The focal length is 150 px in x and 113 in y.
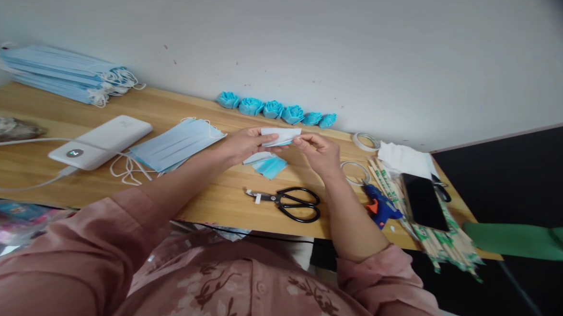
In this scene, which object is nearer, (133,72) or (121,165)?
(121,165)

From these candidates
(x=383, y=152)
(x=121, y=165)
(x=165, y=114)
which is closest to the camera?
(x=121, y=165)

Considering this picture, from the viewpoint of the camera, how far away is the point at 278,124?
1.440 feet

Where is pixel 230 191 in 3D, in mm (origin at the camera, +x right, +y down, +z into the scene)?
(-100, 86, 283)

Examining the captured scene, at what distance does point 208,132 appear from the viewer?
329mm

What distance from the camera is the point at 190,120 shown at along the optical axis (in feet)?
1.10

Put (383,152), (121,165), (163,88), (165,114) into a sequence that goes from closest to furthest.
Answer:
(121,165) → (165,114) → (163,88) → (383,152)

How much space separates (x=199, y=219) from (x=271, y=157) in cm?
21.8

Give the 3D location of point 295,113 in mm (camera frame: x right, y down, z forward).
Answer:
(37, -166, 426)

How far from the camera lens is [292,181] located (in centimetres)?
34.3

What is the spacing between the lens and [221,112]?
392 millimetres

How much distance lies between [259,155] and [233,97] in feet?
0.74

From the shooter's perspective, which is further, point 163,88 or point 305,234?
point 163,88

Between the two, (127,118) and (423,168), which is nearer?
(127,118)

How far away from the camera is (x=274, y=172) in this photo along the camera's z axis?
32.9cm

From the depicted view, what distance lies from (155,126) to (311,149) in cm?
34.3

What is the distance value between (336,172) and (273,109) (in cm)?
27.5

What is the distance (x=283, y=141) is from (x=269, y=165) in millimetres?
85

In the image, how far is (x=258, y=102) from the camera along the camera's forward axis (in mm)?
418

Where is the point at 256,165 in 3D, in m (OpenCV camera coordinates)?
(-0.057, 0.022, 0.336)

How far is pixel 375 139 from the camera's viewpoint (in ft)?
1.79

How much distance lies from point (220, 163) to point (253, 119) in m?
0.25

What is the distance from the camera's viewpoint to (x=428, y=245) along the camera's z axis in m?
0.36
